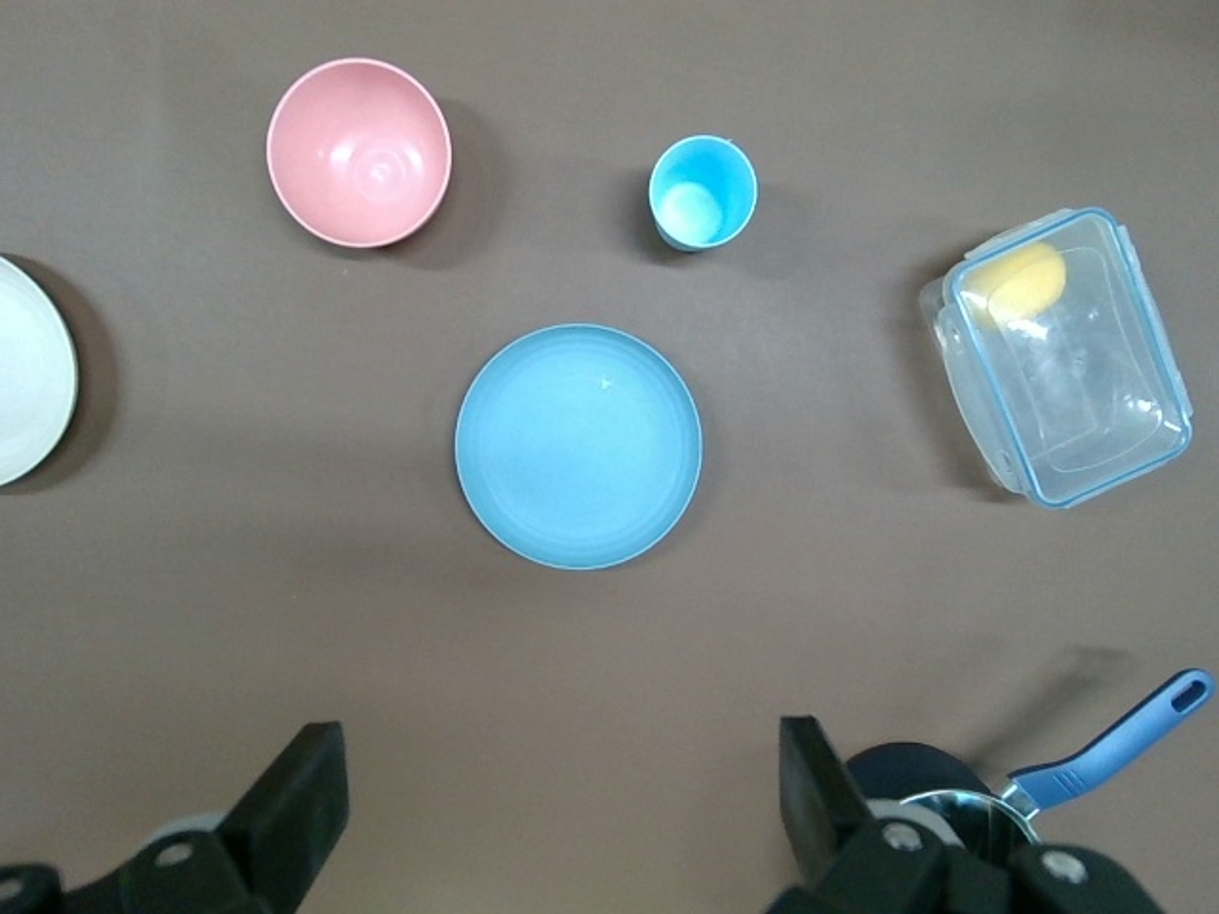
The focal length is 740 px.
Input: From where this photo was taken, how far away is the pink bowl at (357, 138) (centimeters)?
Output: 57.5 cm
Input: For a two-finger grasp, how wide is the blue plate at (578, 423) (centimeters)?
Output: 20.3 cm
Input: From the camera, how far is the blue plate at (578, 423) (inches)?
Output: 24.2 in
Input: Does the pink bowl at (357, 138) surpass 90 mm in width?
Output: Yep
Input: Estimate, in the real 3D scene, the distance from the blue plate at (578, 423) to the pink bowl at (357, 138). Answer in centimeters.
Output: 28.4 cm
